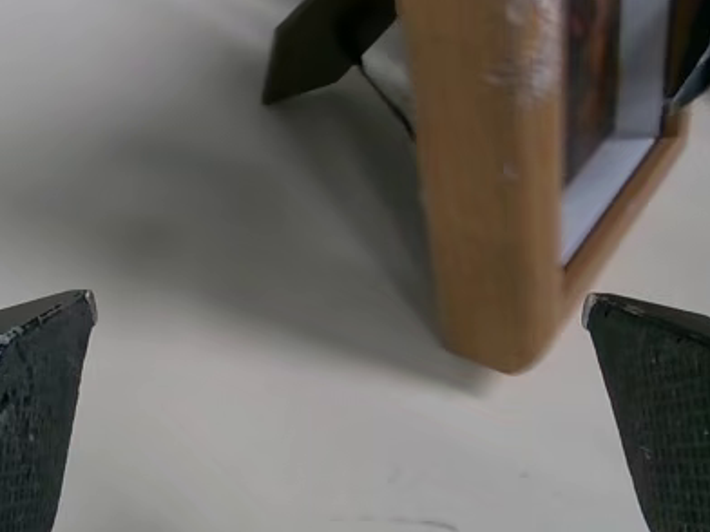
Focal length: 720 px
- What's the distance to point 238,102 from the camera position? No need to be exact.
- About 22 centimetres
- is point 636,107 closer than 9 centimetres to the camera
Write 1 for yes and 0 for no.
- 0
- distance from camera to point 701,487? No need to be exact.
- About 8 centimetres
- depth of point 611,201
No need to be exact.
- About 20 centimetres
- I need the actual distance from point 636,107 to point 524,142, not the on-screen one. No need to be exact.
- About 9 centimetres
